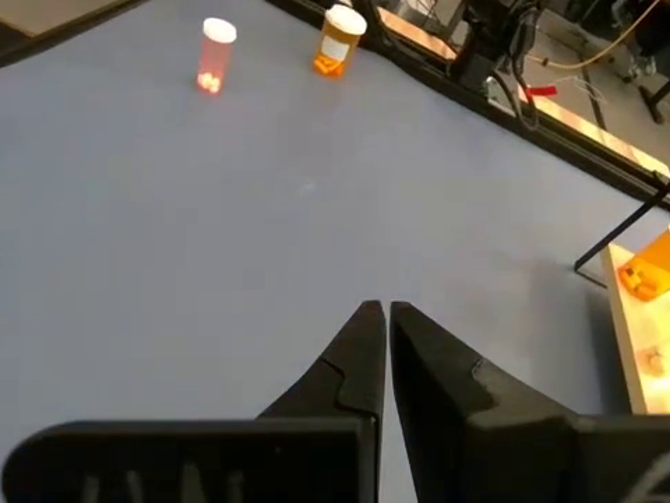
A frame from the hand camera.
The scene depth at point x=388, y=404 is 285 millimeters.
The range from the camera to point x=166, y=34 is 455 millimeters.
The 3D distance between point x=316, y=250 and point x=344, y=62 comes to 265 millimeters.
The distance from point x=119, y=147 to point x=166, y=34 is 181 millimeters.
